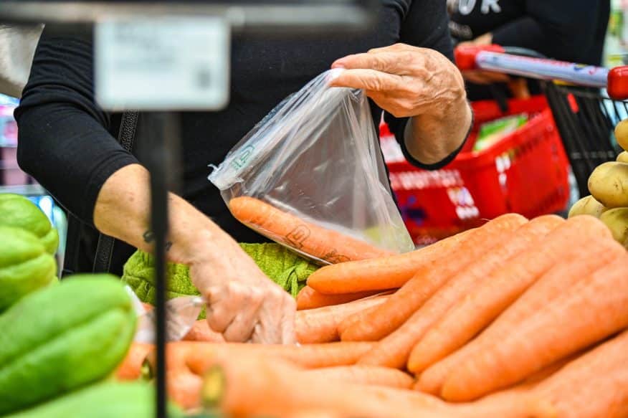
Between the two, the orange carrot near (292, 354) and the white price tag near (163, 63), which is the larger?
=> orange carrot
